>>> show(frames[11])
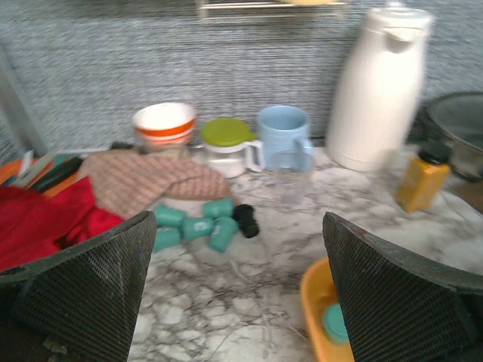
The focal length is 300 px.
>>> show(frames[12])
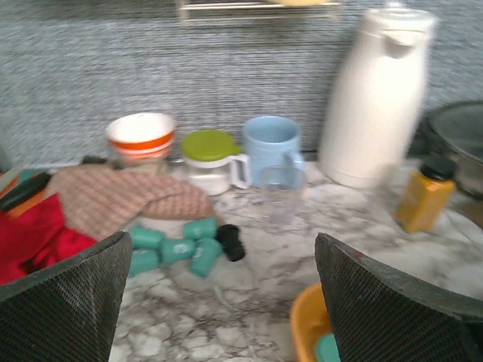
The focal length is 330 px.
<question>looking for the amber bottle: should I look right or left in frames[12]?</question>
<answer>right</answer>
